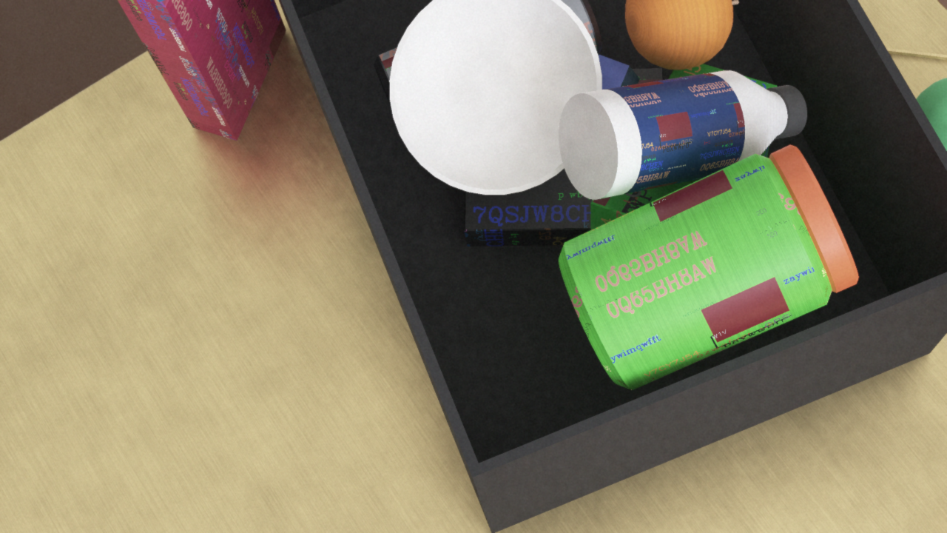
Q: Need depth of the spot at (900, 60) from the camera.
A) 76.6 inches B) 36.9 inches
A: B) 36.9 inches
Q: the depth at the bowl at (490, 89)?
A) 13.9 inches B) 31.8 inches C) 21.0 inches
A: B) 31.8 inches
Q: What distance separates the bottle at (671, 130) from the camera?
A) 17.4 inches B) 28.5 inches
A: B) 28.5 inches
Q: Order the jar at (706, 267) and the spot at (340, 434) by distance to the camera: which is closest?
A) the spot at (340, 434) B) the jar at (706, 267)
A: B) the jar at (706, 267)
